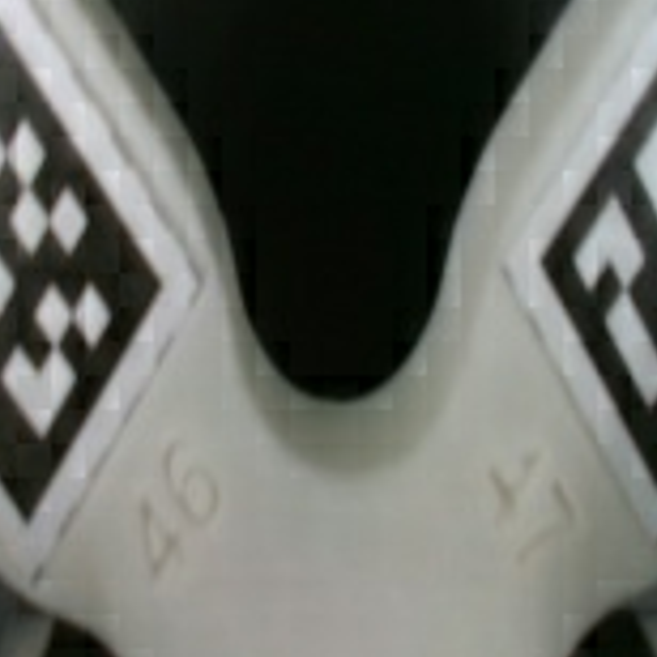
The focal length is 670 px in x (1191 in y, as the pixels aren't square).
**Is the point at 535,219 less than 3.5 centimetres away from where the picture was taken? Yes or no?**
No

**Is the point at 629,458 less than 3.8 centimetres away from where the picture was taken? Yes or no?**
No

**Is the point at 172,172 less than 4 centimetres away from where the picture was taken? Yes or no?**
No

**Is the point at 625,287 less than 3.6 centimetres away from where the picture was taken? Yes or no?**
No

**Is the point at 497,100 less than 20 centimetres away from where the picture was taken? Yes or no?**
Yes

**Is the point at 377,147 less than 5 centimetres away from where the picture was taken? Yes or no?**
No

